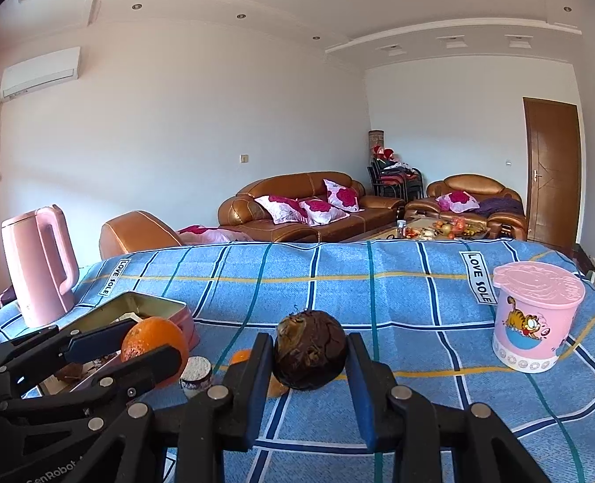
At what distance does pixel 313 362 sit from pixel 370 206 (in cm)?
330.6

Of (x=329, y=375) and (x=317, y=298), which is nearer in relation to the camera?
(x=329, y=375)

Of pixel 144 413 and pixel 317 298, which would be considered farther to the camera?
pixel 317 298

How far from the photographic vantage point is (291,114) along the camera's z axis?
3.137 meters

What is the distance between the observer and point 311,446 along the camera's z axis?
0.149 metres

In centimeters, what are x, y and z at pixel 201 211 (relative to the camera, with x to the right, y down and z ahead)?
(-93.9, -30.3, 254.1)

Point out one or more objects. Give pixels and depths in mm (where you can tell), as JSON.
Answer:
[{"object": "pink lidded cup", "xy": [535, 316], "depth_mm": 155}, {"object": "pink kettle", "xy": [38, 267]}, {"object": "dark fruit", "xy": [310, 351], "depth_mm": 100}]

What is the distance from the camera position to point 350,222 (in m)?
2.616

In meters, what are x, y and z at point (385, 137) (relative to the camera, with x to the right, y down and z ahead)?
(1.431, -1.757, 4.104)

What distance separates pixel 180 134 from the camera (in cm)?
226.9

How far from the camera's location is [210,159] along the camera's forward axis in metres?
2.528

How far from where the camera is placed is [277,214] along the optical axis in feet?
7.767

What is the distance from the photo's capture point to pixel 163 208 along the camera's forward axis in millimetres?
2275

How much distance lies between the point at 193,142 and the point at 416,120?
10.628ft

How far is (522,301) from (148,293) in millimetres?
493

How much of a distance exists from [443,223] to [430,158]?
2366 millimetres

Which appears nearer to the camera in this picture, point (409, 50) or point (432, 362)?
point (432, 362)

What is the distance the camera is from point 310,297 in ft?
1.134
